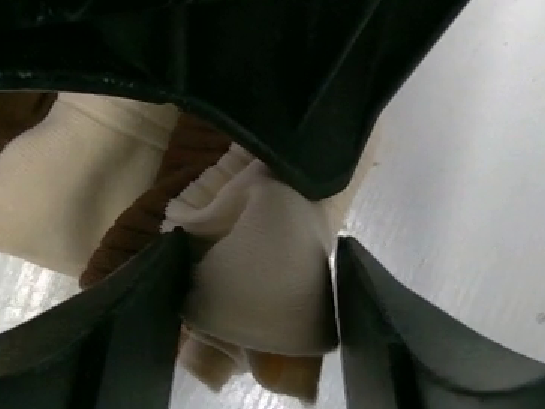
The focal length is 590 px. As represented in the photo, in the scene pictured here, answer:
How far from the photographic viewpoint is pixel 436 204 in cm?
19.8

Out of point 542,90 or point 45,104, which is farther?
point 542,90

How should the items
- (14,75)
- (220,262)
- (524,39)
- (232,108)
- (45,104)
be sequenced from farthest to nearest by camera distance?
(524,39), (45,104), (220,262), (232,108), (14,75)

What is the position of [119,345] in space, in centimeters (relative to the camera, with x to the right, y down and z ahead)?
(-2.2, 2.0, 8.6)

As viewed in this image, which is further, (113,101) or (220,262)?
(113,101)

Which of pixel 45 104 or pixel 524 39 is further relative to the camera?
pixel 524 39

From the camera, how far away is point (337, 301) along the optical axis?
0.14 m

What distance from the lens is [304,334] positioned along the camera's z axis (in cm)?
13.3

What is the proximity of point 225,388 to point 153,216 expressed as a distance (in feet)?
0.23

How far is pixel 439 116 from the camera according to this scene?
0.640 feet

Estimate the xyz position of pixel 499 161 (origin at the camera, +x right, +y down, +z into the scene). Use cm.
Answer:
(7.8, -1.5, 19.9)

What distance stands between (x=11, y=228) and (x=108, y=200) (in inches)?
1.18

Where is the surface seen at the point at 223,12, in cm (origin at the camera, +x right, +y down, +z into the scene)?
(-0.8, -3.2, 9.6)

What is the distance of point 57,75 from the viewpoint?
7.7 centimetres

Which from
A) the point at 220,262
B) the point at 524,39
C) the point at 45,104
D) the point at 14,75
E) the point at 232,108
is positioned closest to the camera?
the point at 14,75

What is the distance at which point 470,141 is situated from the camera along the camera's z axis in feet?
0.65

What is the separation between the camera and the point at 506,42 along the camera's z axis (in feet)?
0.64

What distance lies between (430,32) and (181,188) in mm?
77

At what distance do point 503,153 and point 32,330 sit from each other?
165 mm

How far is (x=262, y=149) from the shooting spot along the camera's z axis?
0.13 m

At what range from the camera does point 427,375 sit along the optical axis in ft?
0.21

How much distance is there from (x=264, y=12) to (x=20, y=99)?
98mm

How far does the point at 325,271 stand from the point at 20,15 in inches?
3.66
